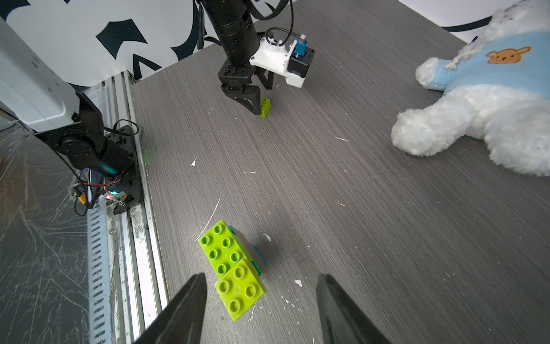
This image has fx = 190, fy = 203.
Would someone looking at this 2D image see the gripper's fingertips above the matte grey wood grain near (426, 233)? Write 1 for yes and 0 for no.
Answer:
0.
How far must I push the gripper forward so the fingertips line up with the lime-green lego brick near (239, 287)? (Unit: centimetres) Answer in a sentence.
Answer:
The along-axis distance from the fingertips to the lime-green lego brick near (239, 287) works out to 4.0 cm.
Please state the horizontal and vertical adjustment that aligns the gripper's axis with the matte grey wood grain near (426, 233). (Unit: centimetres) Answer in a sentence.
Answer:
The in-plane displacement from the gripper axis to the matte grey wood grain near (426, 233) amounts to 22.7 cm to the right and 10.5 cm down.
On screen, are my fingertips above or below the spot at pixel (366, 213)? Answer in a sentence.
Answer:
The fingertips appear below the spot at pixel (366, 213) in the photo.
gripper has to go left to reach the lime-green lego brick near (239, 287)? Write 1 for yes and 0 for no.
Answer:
1
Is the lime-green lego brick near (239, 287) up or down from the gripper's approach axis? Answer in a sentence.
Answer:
To aim directly at the lime-green lego brick near (239, 287), the end effector must shift, in its own frame, down.
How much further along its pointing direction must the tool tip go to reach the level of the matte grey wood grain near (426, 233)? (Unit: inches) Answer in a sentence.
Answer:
The fingertips would draw even with the matte grey wood grain near (426, 233) after a forward move of 5.9 in.
